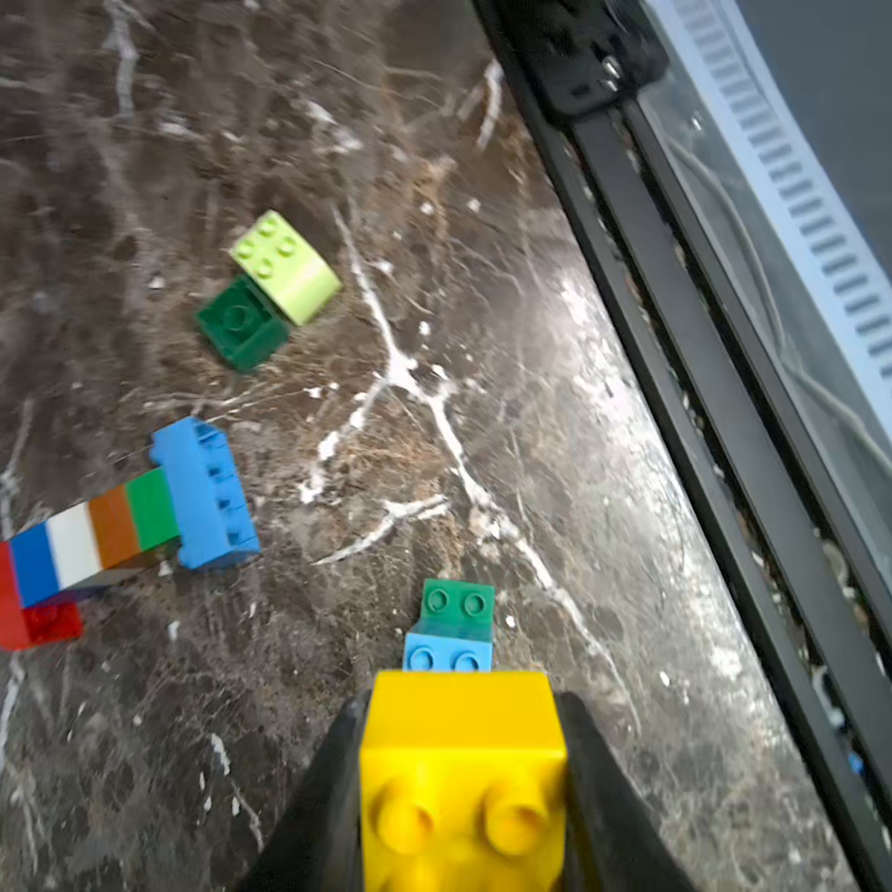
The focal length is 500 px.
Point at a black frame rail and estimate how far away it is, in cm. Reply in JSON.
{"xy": [689, 339], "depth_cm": 25.4}
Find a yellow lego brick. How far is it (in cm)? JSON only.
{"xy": [461, 748], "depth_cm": 7.6}
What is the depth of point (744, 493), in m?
0.238
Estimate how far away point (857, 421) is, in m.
0.235
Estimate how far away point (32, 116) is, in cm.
31.9
